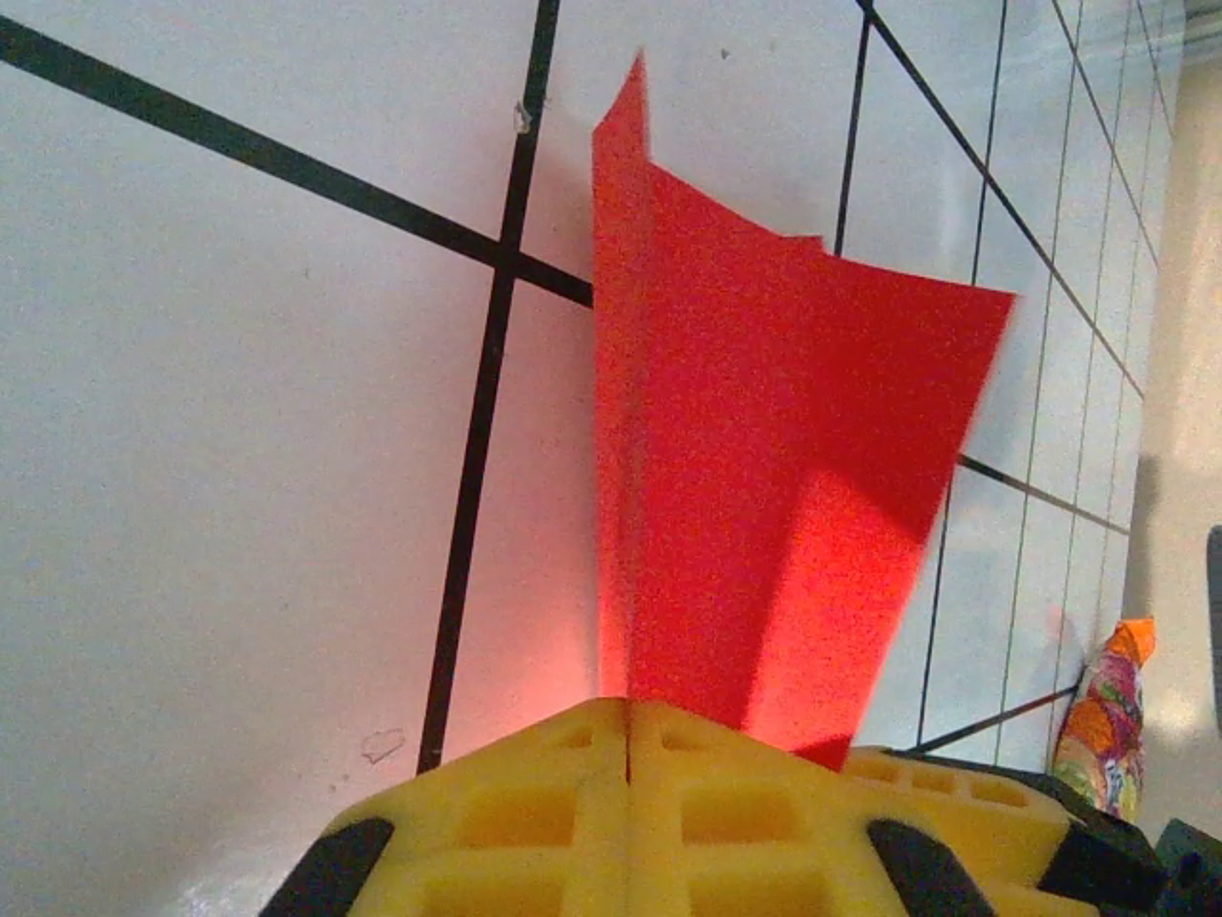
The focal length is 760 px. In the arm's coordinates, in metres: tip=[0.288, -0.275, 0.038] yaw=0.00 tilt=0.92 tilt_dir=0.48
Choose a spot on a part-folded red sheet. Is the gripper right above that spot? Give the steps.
Part-folded red sheet: pixel (732, 600)
Spot straight below the gripper: (473, 683)
Error right in the image ≈ 0.057 m
Error up in the image ≈ 0.003 m
Image right, in the arm's axes = (cos(yaw), sin(yaw)) = (cos(0.00), sin(0.00)) = (1.000, 0.000)
Image up, in the arm's axes = (-sin(yaw), cos(yaw)) = (0.000, 1.000)
Move = error right × image right + error up × image up = 0.057 × (1.000, 0.000) + 0.003 × (0.000, 1.000) = (0.057, 0.003) m
New position = tip + move = (0.288, -0.275) + (0.057, 0.003) = (0.345, -0.272) m
Distance to move = √(0.057² + 0.003²) = 0.057 m
Lined up (within 0.02 m)? 0.057 ≥ 0.02, so no
